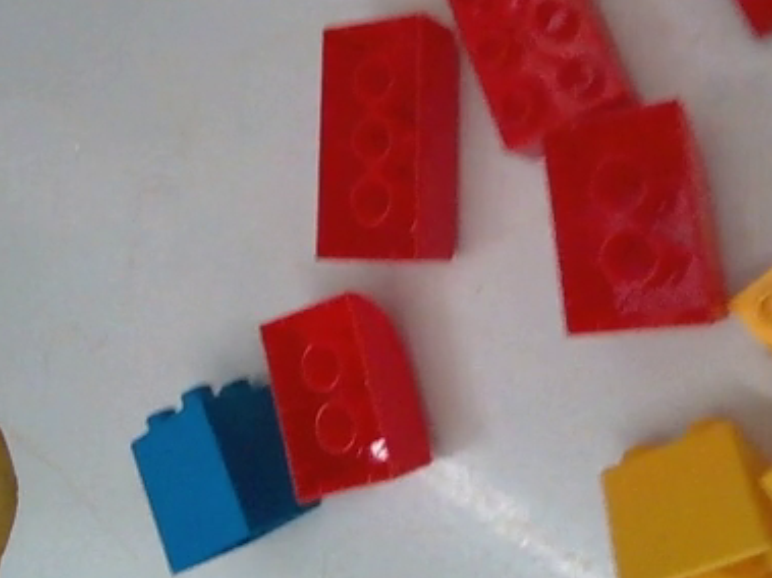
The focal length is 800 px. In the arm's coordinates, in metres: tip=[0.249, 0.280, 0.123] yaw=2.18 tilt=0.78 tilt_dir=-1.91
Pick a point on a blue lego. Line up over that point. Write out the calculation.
Blue lego: pixel (214, 475)
Spot straight below the gripper: (643, 381)
Error right in the image: about -0.106 m
Error up in the image: about -0.028 m
Image right, in the arm's axes = (cos(yaw), sin(yaw)) = (cos(2.18), sin(2.18)) = (-0.572, 0.820)
Image up, in the arm's axes = (-sin(yaw), cos(yaw)) = (-0.820, -0.572)
Move = error right * image right + error up * image up = -0.106 * (-0.572, 0.820) + (-0.028) * (-0.820, -0.572) = (0.084, -0.071) m
Target = tip + move = (0.249, 0.280) + (0.084, -0.071) = (0.333, 0.209) m
Length of the move = sqrt(0.084^2 + (-0.071)^2) = 0.110 m
Lined up already (within 0.02 m)? 0.110 >= 0.02, so no
